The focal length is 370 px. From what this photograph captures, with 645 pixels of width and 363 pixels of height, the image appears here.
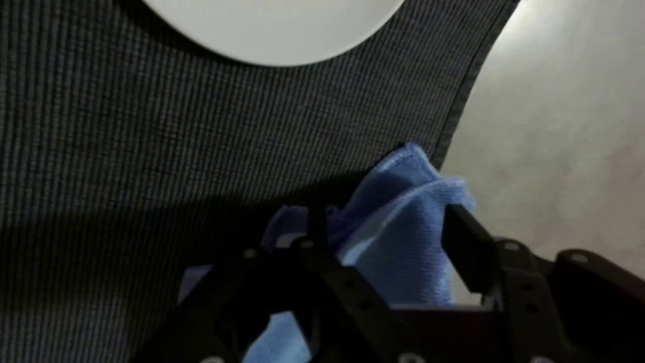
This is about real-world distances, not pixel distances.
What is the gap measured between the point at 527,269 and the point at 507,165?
152 mm

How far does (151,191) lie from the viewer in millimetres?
173

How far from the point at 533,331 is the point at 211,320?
0.232 feet

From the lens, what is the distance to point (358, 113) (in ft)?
0.623

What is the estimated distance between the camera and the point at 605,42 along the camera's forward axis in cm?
23.1

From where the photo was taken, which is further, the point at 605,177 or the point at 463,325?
the point at 605,177

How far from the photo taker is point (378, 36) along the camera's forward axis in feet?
0.582

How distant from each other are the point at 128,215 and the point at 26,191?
0.040 meters

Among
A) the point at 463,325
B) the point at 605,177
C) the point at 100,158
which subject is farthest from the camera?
the point at 605,177

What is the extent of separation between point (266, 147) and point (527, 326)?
134 millimetres

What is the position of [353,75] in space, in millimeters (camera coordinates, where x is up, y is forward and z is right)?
(53, 181, 15)

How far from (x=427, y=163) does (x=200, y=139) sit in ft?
0.392

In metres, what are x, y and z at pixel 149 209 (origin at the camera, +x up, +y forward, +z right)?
(-0.013, 0.176, -0.082)

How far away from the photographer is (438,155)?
0.213 meters

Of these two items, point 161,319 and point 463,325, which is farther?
point 161,319

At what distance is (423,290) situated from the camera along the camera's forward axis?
195 millimetres

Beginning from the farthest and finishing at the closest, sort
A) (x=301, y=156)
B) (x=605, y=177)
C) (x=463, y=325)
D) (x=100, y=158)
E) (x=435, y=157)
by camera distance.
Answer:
1. (x=605, y=177)
2. (x=435, y=157)
3. (x=301, y=156)
4. (x=100, y=158)
5. (x=463, y=325)

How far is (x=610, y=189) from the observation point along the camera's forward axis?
28.6cm

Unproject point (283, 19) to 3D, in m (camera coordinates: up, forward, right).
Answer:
(0.069, 0.156, -0.017)

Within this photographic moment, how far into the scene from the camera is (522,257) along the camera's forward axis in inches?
4.63

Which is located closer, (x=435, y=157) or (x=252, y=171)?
(x=252, y=171)

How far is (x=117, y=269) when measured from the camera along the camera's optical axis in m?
0.182

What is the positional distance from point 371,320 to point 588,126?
0.253m
